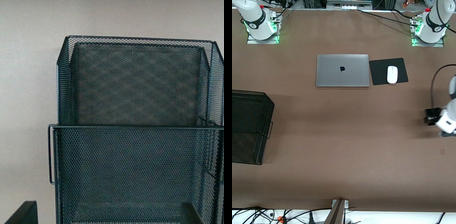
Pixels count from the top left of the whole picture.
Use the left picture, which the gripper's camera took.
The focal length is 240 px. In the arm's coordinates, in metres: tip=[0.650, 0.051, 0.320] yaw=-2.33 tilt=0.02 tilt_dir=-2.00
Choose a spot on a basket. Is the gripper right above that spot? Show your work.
Basket: at (137, 157)
Going straight down, the gripper lands at: (116, 132)
Gap right in the image ~ 0.040 m
Gap up in the image ~ -0.048 m
Image right, in the arm's axes = (cos(yaw), sin(yaw)) = (cos(-2.33), sin(-2.33)) = (-0.688, -0.725)
Image up, in the arm's axes = (-sin(yaw), cos(yaw)) = (0.725, -0.688)
Move = gap right * image right + gap up * image up = 0.040 * (-0.688, -0.725) + (-0.048) * (0.725, -0.688) = (-0.062, 0.004) m
New position = tip + move = (0.650, 0.051) + (-0.062, 0.004) = (0.588, 0.055) m
Distance to move = sqrt((-0.062)**2 + 0.004**2) = 0.062 m
Lined up (within 0.02 m)? 0.062 >= 0.02, so no
